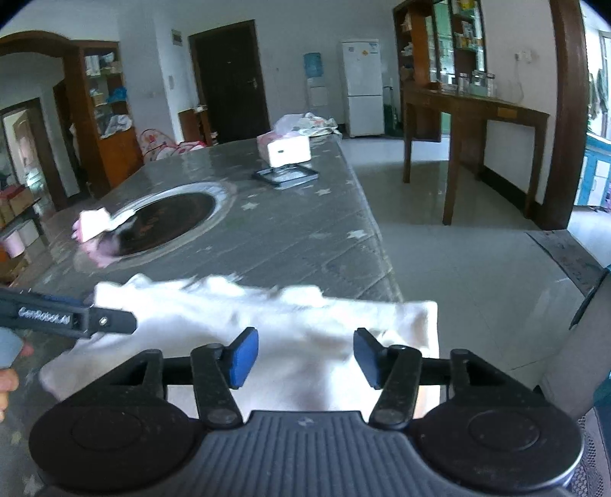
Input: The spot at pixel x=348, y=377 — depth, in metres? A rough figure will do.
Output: 0.15 m.
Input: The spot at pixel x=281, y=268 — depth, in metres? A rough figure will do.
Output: 0.28 m.
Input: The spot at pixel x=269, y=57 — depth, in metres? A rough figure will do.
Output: 3.36 m.
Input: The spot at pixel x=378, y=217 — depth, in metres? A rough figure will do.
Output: 1.76 m.
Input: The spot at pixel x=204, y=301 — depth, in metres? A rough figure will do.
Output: 0.21 m.
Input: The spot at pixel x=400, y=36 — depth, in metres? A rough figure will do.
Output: 2.97 m.
